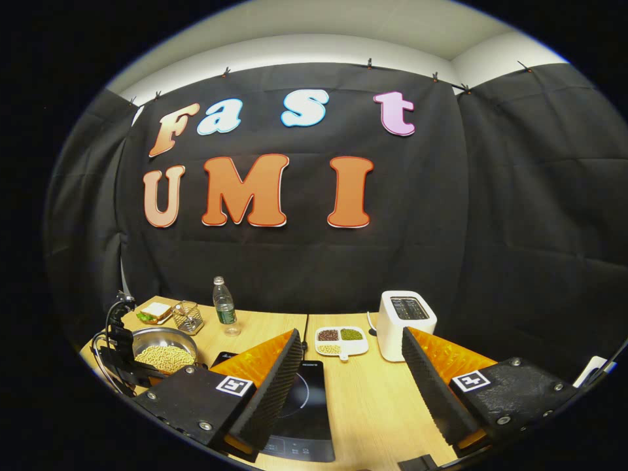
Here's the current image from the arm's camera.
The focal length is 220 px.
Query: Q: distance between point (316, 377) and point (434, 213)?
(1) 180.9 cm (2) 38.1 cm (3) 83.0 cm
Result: (3) 83.0 cm
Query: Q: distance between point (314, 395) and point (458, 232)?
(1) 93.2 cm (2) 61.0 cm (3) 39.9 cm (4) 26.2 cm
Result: (1) 93.2 cm
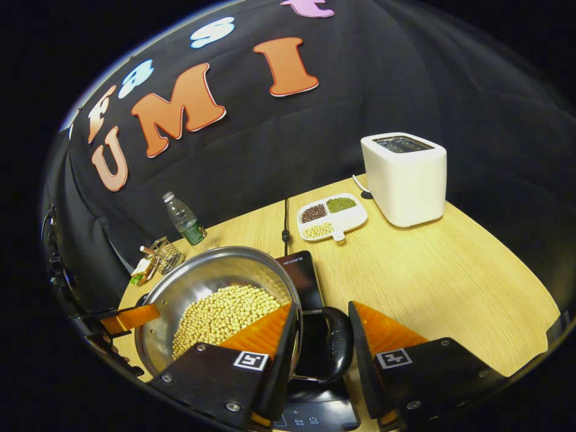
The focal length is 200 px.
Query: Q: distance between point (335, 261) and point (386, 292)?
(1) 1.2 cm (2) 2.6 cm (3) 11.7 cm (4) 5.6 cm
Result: (3) 11.7 cm
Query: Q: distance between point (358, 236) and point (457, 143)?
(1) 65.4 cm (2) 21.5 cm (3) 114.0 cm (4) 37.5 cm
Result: (1) 65.4 cm
